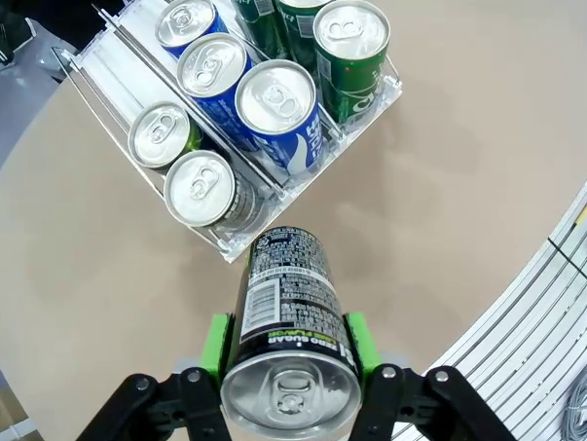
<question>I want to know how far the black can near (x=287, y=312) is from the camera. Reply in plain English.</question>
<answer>The camera sees the black can near (x=287, y=312) at a depth of 5.0 inches.</answer>
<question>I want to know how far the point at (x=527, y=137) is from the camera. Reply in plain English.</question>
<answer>The camera sees the point at (x=527, y=137) at a depth of 12.7 inches.</answer>
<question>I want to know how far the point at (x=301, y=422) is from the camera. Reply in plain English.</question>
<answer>The camera sees the point at (x=301, y=422) at a depth of 4.6 inches.</answer>
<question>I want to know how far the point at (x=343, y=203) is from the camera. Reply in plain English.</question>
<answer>The camera sees the point at (x=343, y=203) at a depth of 13.5 inches.</answer>
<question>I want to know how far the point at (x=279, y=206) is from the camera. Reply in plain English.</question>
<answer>The camera sees the point at (x=279, y=206) at a depth of 13.5 inches.</answer>
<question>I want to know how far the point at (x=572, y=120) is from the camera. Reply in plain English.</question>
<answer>The camera sees the point at (x=572, y=120) at a depth of 12.4 inches.</answer>
